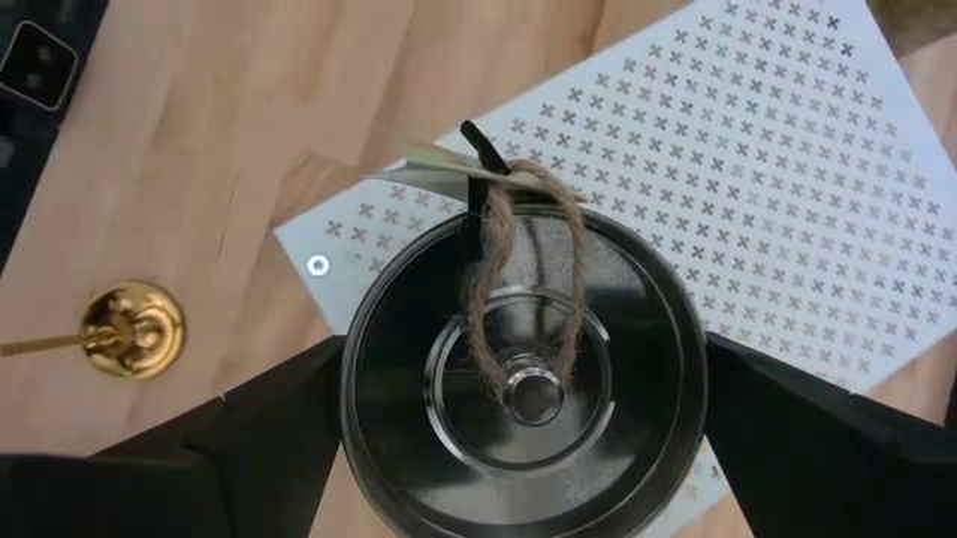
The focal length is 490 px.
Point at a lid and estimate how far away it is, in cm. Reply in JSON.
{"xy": [549, 461], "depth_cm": 9.5}
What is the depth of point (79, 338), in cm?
27.4
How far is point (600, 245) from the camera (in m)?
0.099
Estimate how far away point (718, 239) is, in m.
0.240
